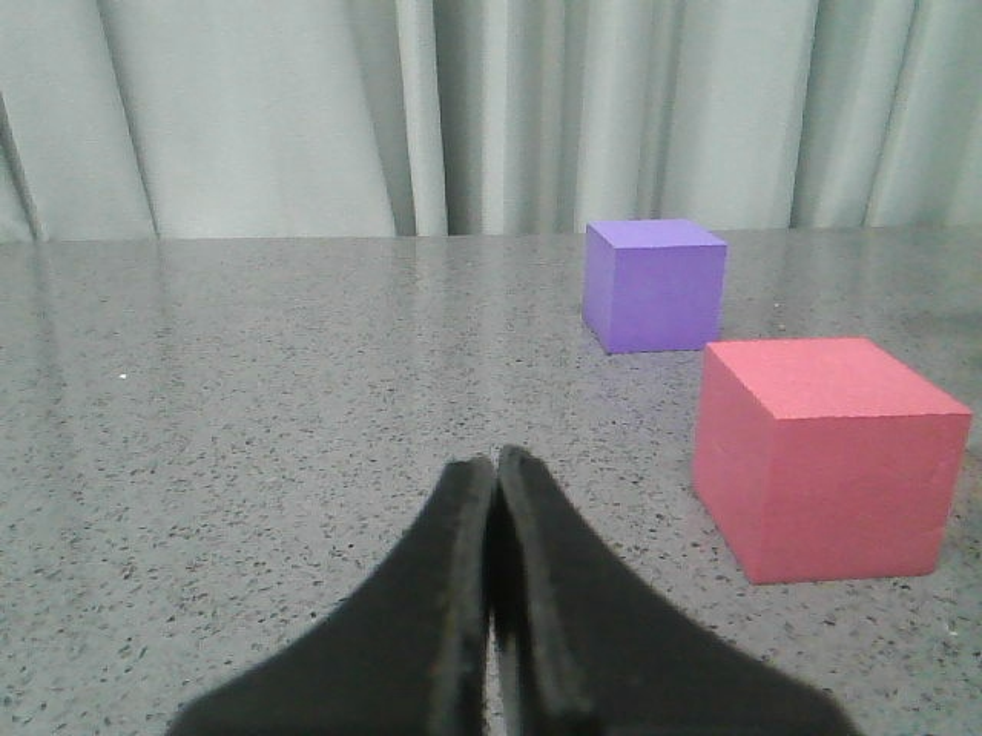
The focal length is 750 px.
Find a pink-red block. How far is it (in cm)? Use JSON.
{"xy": [830, 448], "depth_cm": 22.2}
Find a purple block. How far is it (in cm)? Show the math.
Position in the image: (652, 279)
Opposite edges: (585, 285), (721, 285)
Size in the image = 721 − 585 = 136 px
Actual size ≈ 7.8 cm
Distance from the camera = focal length × actual size ÷ size in the image = 750 × 7.8 ÷ 136 = 43.0 cm
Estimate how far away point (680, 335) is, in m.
0.41
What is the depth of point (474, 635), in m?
0.08
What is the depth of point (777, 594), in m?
0.23
